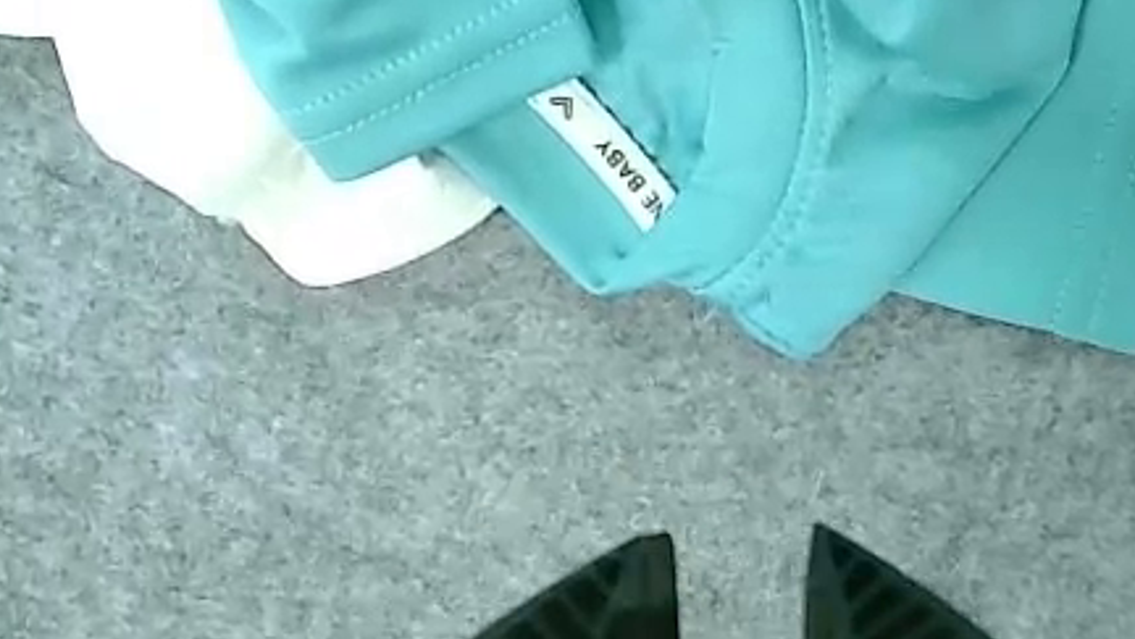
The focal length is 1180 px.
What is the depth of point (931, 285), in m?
0.231
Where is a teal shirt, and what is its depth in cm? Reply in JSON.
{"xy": [926, 3], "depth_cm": 19.8}
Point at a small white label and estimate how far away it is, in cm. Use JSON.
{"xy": [571, 109], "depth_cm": 23.1}
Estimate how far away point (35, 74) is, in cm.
26.0
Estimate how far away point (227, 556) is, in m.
0.271
